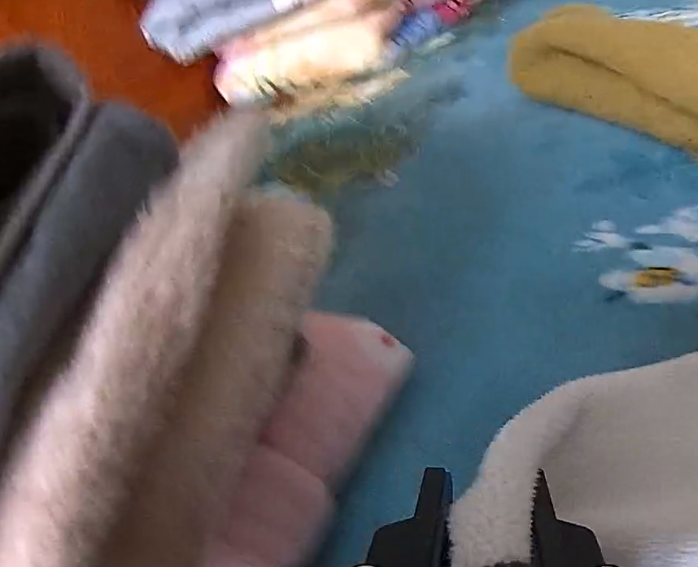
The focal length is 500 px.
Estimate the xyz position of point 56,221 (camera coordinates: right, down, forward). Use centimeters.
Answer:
(-7.7, -1.8, 11.4)

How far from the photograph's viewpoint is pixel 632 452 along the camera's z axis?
0.386 feet

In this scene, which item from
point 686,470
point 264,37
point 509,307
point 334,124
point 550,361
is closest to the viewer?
point 686,470

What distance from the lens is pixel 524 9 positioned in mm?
798

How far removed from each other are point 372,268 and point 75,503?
0.896 feet

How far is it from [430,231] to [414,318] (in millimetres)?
86

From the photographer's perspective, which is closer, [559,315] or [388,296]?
[559,315]

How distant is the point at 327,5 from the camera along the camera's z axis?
69.2 centimetres

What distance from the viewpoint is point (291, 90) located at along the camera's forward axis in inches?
33.48

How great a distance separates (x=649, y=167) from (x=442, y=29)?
66.1 cm

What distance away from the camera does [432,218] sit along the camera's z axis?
359mm

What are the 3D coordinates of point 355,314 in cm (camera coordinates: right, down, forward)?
(0.4, 1.9, 31.4)

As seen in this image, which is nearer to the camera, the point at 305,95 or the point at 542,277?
the point at 542,277

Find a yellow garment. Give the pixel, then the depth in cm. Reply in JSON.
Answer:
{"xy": [694, 96], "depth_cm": 26.5}

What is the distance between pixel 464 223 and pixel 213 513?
10.46 inches

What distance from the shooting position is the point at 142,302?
115mm

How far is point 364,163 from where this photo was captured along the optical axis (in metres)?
0.490

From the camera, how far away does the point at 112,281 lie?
0.118m
